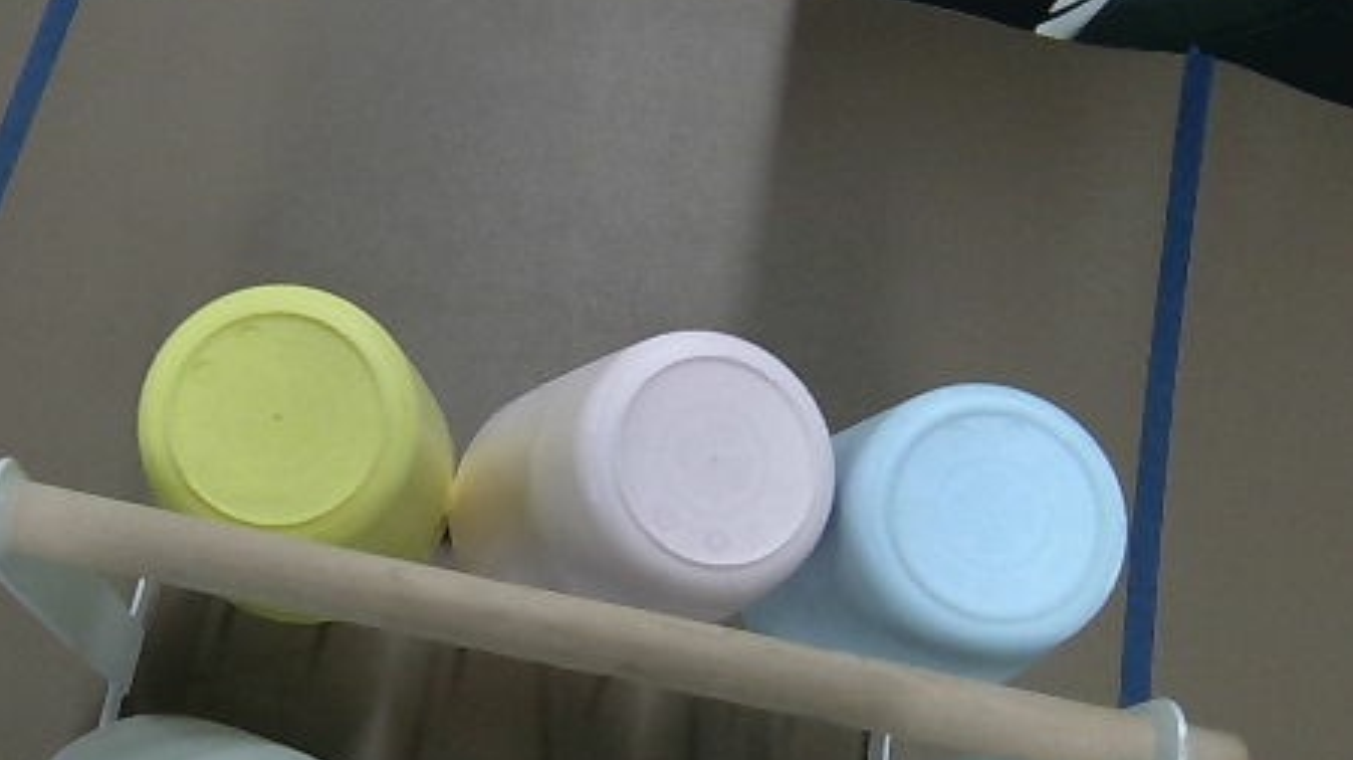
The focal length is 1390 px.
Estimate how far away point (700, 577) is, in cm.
28.0
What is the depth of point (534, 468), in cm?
30.2
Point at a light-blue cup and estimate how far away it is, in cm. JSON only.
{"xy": [968, 553], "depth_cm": 28.3}
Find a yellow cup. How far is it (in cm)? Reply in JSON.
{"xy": [290, 417], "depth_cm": 28.1}
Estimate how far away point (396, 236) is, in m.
0.471
